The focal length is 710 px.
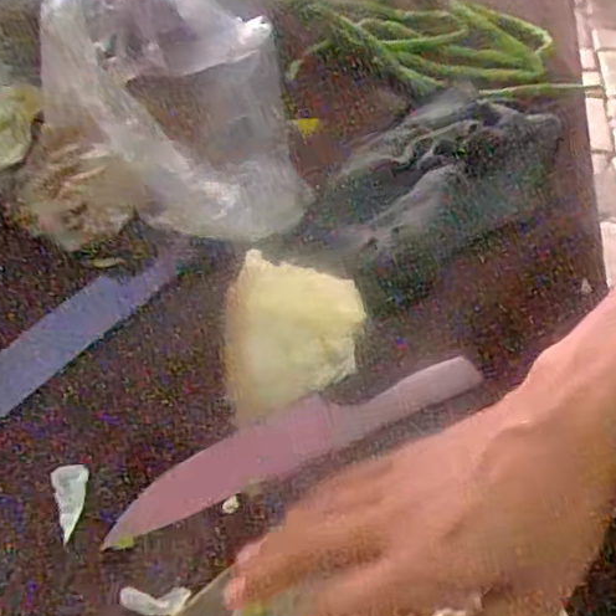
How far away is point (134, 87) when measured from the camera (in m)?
0.474

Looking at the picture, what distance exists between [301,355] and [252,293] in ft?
0.156

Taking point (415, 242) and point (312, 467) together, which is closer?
point (312, 467)

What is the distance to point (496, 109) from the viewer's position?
0.520 metres

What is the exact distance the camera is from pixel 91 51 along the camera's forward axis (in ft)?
1.521

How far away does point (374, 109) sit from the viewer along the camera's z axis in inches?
21.37

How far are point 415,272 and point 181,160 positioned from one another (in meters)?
0.170

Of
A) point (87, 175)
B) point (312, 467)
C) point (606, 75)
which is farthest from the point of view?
point (606, 75)

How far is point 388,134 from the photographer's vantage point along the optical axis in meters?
0.527

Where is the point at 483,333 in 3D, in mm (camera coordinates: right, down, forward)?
(113, 16, 459)

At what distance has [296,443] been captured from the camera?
16.34 inches

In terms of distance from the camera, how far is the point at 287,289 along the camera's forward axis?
418mm

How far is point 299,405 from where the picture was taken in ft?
1.392

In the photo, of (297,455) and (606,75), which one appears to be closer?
(297,455)

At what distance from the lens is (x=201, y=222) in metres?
0.450

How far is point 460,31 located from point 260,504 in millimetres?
436

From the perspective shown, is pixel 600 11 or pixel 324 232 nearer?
pixel 324 232

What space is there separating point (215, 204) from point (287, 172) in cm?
7.5

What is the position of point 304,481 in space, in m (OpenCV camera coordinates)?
(-0.001, 0.096, 0.407)

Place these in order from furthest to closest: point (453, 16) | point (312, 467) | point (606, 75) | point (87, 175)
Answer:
point (606, 75) → point (453, 16) → point (87, 175) → point (312, 467)

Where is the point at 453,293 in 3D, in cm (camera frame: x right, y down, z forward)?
(9.7, -0.9, 47.0)

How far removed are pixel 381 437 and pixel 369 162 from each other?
20.6 cm

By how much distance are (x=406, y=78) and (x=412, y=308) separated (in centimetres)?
22.2
